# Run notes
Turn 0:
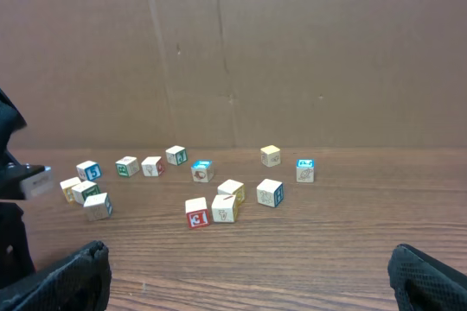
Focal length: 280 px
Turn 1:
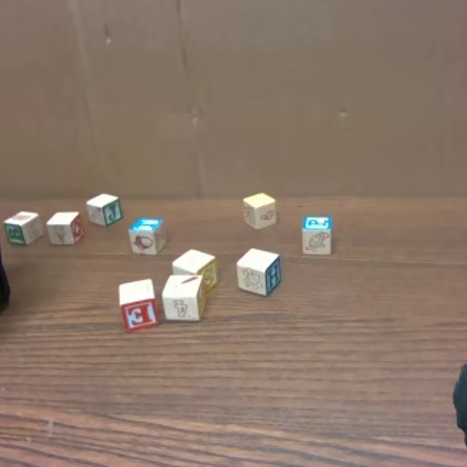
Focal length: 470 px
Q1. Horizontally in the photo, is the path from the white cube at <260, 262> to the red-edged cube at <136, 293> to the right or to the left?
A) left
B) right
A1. A)

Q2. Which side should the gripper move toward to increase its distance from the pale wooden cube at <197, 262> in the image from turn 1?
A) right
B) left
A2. A)

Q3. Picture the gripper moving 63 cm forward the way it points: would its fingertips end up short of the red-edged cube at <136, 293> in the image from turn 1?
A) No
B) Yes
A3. A)

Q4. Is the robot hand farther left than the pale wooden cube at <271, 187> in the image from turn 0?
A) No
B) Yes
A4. B)

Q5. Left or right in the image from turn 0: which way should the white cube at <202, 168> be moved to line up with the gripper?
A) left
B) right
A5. B)

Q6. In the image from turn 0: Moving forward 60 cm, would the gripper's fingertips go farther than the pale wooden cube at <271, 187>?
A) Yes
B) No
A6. A)

